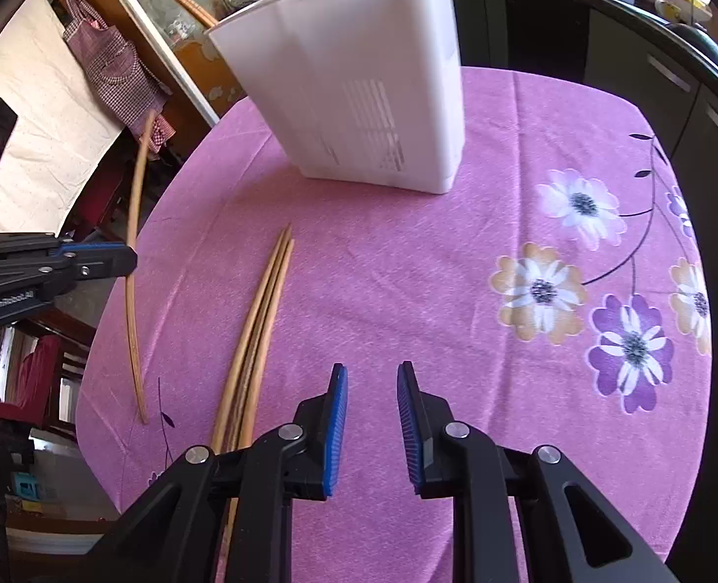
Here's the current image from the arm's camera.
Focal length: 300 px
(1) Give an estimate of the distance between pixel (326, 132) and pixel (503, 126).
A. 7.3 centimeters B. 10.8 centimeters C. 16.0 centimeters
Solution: C. 16.0 centimeters
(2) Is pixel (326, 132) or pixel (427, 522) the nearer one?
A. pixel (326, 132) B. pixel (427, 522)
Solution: B. pixel (427, 522)
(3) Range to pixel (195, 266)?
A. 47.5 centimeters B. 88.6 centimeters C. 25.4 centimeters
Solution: C. 25.4 centimeters
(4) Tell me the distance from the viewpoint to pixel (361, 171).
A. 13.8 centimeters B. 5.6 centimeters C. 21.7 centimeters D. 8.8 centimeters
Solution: C. 21.7 centimeters
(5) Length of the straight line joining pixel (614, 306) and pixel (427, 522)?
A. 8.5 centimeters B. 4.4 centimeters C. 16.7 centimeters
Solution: C. 16.7 centimeters
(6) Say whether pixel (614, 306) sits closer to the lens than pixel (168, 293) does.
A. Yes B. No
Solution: A. Yes
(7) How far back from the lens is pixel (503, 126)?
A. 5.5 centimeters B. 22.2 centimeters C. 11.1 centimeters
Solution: B. 22.2 centimeters
